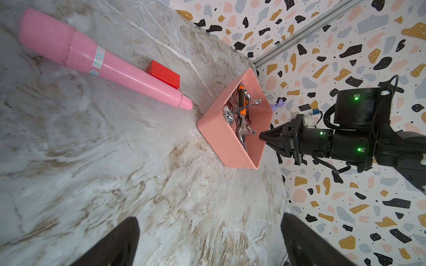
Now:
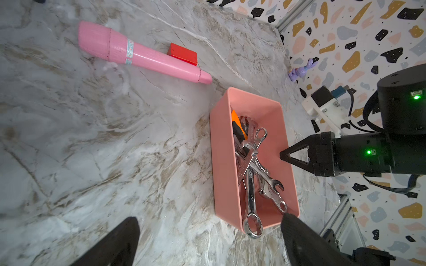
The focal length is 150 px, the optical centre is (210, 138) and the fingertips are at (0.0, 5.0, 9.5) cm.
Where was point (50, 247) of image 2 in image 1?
out of view
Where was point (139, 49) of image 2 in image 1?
[112, 61]
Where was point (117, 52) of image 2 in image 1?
[79, 59]
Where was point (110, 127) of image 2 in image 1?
[50, 154]
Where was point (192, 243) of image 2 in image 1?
out of view
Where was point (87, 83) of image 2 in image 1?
[24, 90]
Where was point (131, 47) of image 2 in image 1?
[101, 57]
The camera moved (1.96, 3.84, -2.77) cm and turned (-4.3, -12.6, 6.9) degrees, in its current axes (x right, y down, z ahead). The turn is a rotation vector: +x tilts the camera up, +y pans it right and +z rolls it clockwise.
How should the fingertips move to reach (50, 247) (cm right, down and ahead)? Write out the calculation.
Match in image 1: out of view, so can't triangulate
Depth ≈ 17.5 cm
Right of the camera ≈ -18.9 cm
Down from the camera ≈ 12.0 cm
Offset = (right, down, depth) - fingertips = (-18.9, 12.0, 17.5) - (0.0, 5.0, 9.5) = (-18.9, 7.0, 8.0) cm
Between the fingers? no
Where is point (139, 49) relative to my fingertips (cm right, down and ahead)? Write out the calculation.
Match in image 1: (112, 61)
Lens distortion: small, but non-square pixels can throw off triangulation
Depth ≈ 24.6 cm
Right of the camera ≈ -11.7 cm
Down from the camera ≈ -13.7 cm
Offset = (right, down, depth) - fingertips = (-11.7, -13.7, 24.6) - (0.0, 5.0, 9.5) = (-11.7, -18.7, 15.1) cm
Between the fingers? no
